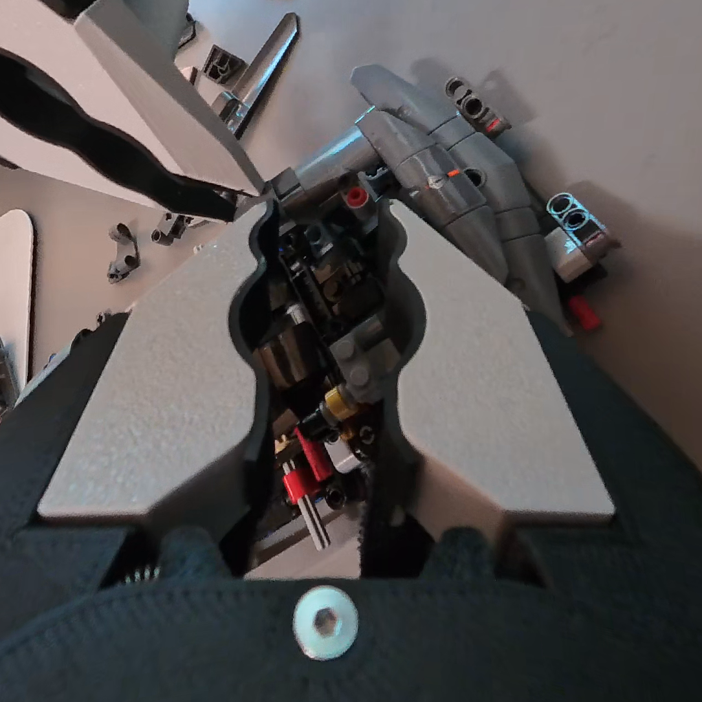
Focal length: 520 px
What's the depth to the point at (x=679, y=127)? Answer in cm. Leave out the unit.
14.0

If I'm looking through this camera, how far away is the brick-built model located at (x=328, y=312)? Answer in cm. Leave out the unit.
14.8

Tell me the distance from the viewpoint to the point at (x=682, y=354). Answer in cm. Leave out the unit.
14.1

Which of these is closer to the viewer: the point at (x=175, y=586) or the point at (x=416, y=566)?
point at (x=175, y=586)

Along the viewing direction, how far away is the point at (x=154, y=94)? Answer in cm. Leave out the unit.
12.0

